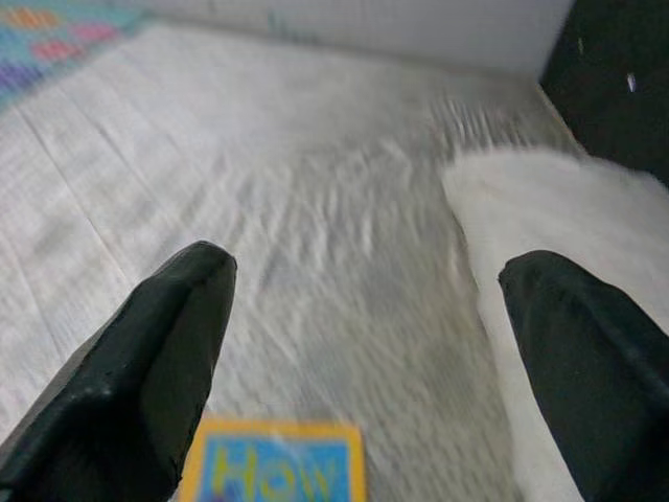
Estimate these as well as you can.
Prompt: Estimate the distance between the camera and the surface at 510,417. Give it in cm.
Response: 40.9

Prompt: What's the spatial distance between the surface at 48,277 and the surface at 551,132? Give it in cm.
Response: 109.1

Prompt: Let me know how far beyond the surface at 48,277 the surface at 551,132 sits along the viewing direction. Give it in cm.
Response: 52.6

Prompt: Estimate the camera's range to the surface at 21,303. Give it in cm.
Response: 49.8

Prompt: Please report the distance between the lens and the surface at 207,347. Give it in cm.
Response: 8.2

